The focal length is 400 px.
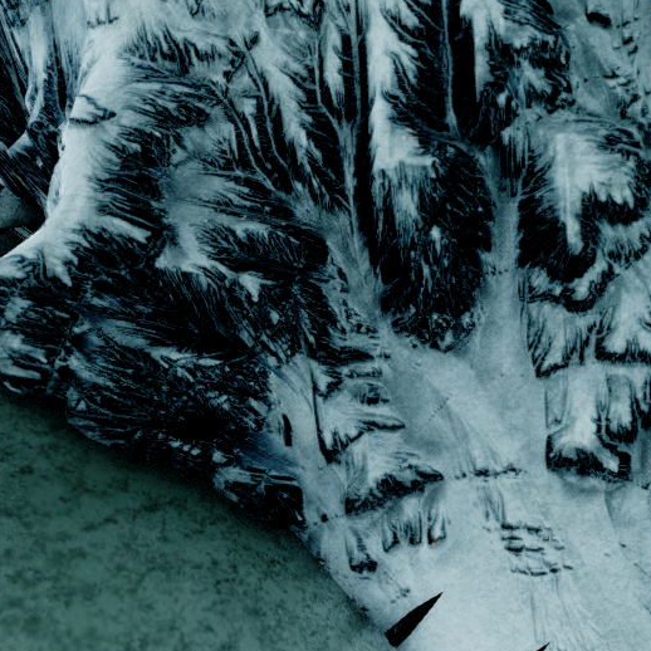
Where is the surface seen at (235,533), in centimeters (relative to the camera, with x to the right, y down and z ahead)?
(-21, 48, 91)

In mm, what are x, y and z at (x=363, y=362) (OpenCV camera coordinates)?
(92, 90, 958)

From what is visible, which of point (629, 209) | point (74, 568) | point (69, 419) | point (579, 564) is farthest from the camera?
point (579, 564)

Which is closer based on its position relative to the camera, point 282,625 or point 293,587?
point 282,625

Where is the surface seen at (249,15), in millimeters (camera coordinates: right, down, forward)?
(-163, -662, 884)

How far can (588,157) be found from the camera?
76 centimetres

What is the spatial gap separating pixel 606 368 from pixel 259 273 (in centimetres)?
75

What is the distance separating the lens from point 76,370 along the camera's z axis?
2.67ft

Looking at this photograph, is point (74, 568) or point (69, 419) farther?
point (69, 419)

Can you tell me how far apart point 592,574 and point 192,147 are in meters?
1.28

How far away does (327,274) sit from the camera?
925mm

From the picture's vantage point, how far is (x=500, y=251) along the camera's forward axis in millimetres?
873

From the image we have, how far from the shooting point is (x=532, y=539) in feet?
2.95

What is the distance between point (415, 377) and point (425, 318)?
0.14m

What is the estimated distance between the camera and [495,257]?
875 mm

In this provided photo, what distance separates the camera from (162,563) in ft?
2.31

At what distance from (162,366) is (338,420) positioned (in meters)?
0.42

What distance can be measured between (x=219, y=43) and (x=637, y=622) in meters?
1.54

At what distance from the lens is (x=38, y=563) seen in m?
0.56

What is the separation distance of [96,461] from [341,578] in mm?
681

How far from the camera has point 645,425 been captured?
0.82 m

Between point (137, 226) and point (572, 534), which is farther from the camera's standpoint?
point (572, 534)

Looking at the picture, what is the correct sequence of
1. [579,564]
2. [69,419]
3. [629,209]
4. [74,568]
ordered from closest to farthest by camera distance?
1. [74,568]
2. [629,209]
3. [69,419]
4. [579,564]
